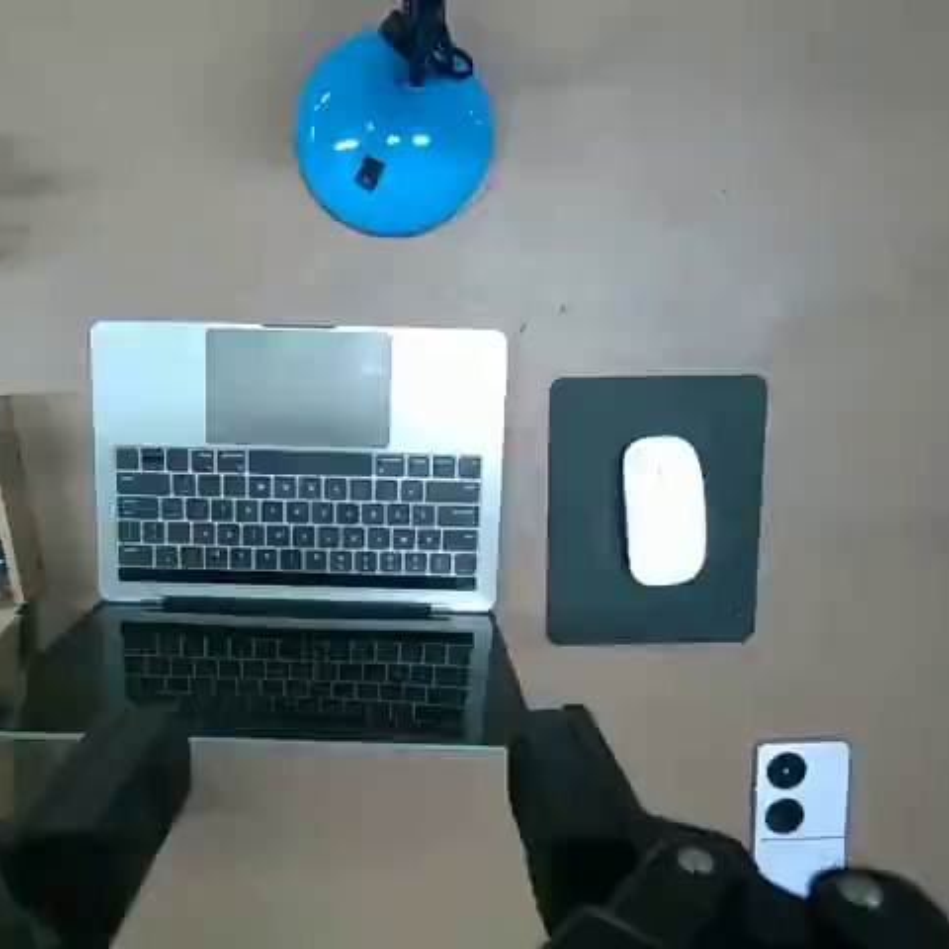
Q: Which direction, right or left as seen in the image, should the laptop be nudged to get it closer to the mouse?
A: right
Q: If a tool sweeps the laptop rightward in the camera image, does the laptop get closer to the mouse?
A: yes
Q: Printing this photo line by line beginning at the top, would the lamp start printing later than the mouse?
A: no
